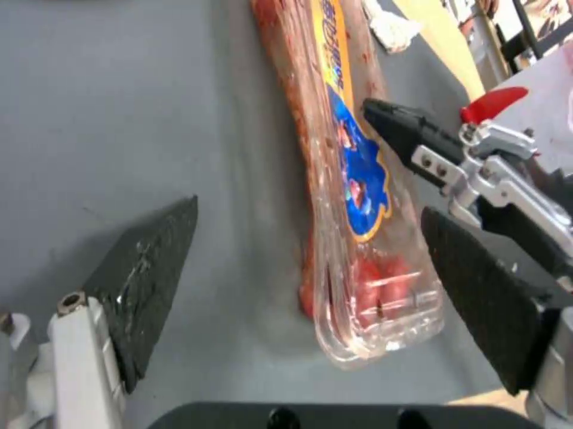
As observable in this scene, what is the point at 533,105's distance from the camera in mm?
387

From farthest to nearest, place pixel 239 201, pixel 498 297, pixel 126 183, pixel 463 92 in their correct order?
pixel 463 92 → pixel 239 201 → pixel 126 183 → pixel 498 297

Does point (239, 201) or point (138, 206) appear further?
point (239, 201)

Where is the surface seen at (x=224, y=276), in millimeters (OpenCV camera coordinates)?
(-26, 18, 123)

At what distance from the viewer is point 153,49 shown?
132 mm

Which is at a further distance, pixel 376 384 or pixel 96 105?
pixel 376 384

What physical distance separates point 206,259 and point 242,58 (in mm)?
97

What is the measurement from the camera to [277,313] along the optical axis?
0.135 m

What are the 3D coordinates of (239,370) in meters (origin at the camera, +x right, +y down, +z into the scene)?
(-0.018, 0.045, 0.116)

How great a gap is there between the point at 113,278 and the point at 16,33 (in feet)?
0.254

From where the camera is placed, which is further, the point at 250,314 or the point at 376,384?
the point at 376,384

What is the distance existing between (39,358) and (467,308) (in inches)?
5.00

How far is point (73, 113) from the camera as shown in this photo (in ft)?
0.339

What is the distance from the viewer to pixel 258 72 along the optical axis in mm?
175

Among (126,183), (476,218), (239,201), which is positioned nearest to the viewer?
(126,183)

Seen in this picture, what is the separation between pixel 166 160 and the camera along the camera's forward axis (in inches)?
4.76

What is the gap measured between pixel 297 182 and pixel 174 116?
72mm

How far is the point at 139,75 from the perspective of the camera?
0.124 m

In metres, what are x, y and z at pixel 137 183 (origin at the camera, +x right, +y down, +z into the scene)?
(-0.056, -0.010, 0.111)

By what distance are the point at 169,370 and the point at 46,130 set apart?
0.074 metres

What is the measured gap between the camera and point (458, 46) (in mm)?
643

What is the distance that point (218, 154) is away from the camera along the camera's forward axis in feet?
0.456

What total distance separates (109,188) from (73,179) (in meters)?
0.011
